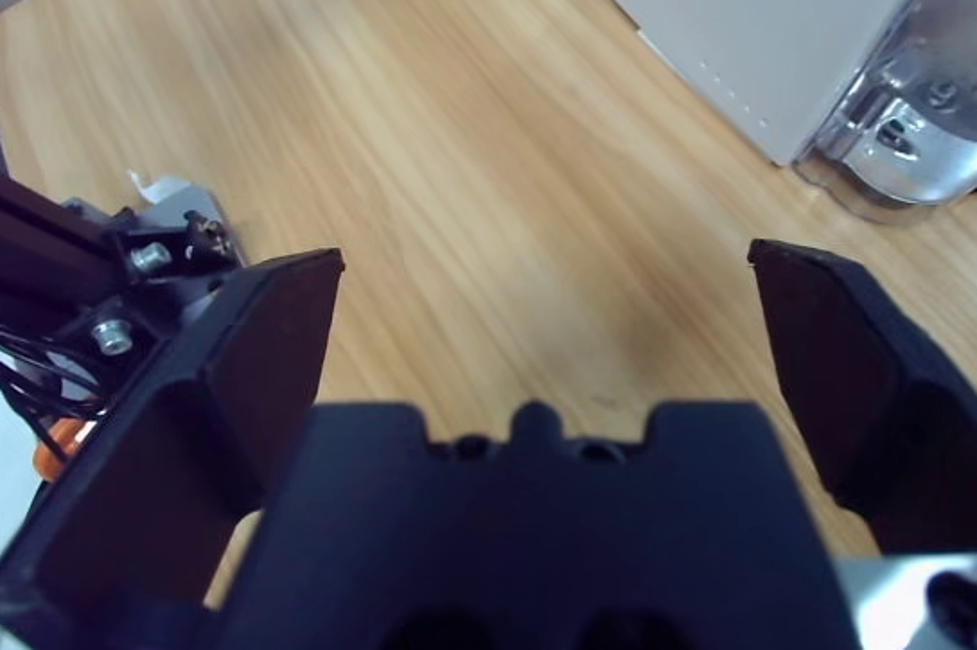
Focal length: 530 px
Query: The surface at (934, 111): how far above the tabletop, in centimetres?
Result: 7.4 centimeters
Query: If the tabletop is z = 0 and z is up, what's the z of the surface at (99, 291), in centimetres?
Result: 5.2 centimeters
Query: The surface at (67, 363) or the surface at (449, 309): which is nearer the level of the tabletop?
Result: the surface at (449, 309)
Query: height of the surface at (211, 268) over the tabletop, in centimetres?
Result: 2.0 centimeters
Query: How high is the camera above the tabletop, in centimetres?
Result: 26.7 centimeters
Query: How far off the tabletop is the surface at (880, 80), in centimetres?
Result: 7.2 centimeters
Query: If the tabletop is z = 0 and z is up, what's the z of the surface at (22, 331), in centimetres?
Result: 6.6 centimeters
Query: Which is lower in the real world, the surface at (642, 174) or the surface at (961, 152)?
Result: the surface at (642, 174)
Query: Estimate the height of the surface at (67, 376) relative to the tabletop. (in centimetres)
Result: 4.5 centimeters
